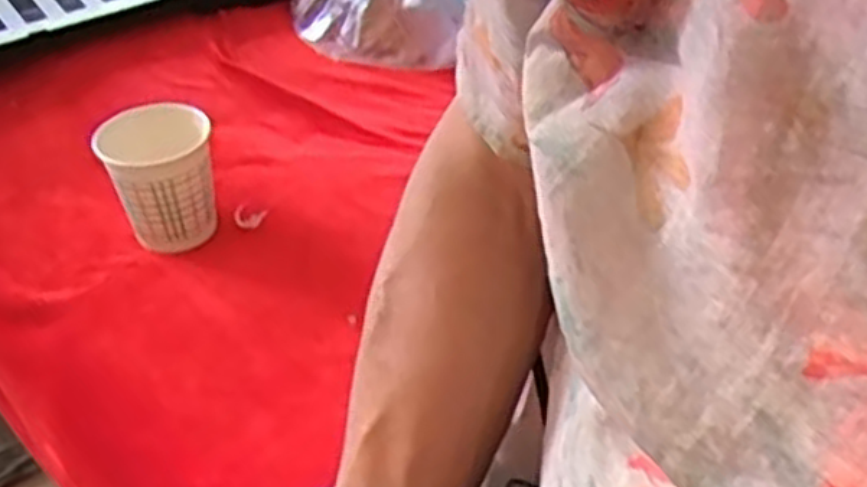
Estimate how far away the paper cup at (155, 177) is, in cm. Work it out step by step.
Opposite edges: (157, 102), (157, 253)
Physical size ≈ 10.1 cm
Size in the image = 253 - 102 = 151 px
Focal length ≈ 950 px
Depth = focal length × physical size / size in the image = 950 × 10.1 / 151 = 63.5 cm
